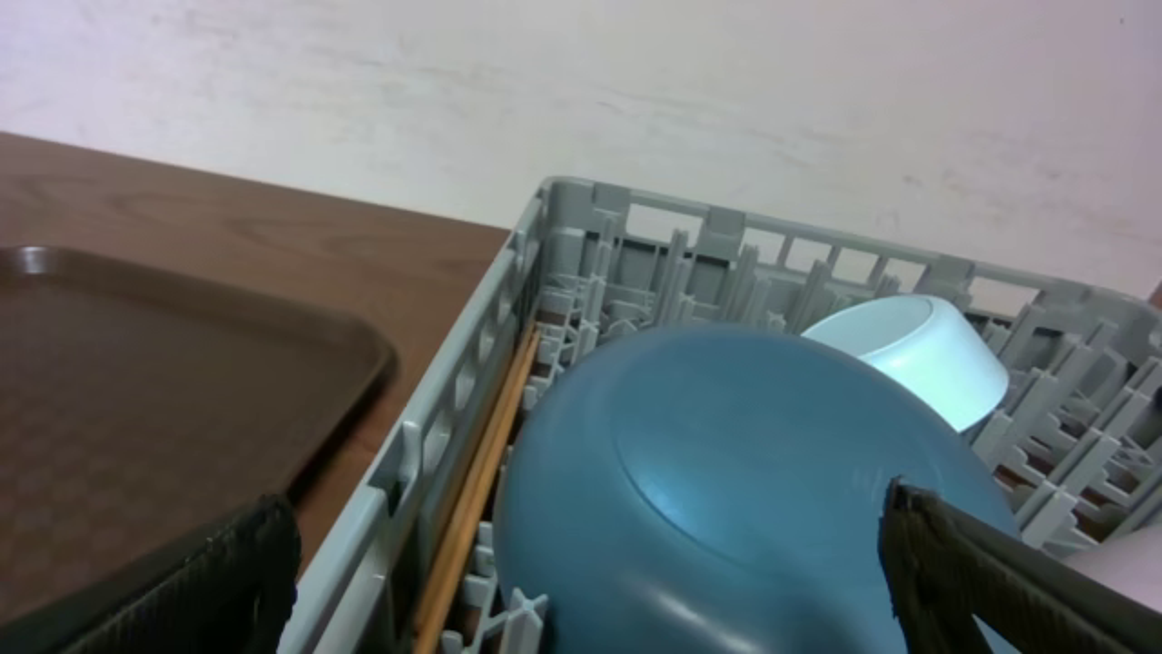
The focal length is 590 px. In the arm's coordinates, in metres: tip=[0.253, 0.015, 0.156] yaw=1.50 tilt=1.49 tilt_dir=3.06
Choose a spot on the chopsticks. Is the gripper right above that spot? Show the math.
Chopsticks: at (476, 491)
Going straight down, the gripper lands: below the image
Error right in the image ≈ -0.030 m
Error up in the image ≈ 0.141 m
Image right, in the arm's axes = (cos(yaw), sin(yaw)) = (cos(1.50), sin(1.50)) = (0.071, 0.997)
Image up, in the arm's axes = (-sin(yaw), cos(yaw)) = (-0.997, 0.071)
Move = error right × image right + error up × image up = -0.030 × (0.071, 0.997) + 0.141 × (-0.997, 0.071) = (-0.143, -0.020) m
New position = tip + move = (0.253, 0.015) + (-0.143, -0.020) = (0.110, -0.005) m
Length of the move = √((-0.143)² + (-0.020)²) = 0.144 m
Lined up (within 0.02 m)? 0.144 ≥ 0.02, so no
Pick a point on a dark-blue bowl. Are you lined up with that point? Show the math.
Dark-blue bowl: at (728, 491)
Going straight down, the gripper lands: below the image
Error right in the image ≈ 0.056 m
Error up in the image ≈ 0.072 m
Image right, in the arm's axes = (cos(yaw), sin(yaw)) = (cos(1.50), sin(1.50)) = (0.071, 0.997)
Image up, in the arm's axes = (-sin(yaw), cos(yaw)) = (-0.997, 0.071)
Move = error right × image right + error up × image up = 0.056 × (0.071, 0.997) + 0.072 × (-0.997, 0.071) = (-0.068, 0.061) m
New position = tip + move = (0.253, 0.015) + (-0.068, 0.061) = (0.185, 0.076) m
Length of the move = √((-0.068)² + 0.061²) = 0.091 m
Lined up (within 0.02 m)? 0.091 ≥ 0.02, so no
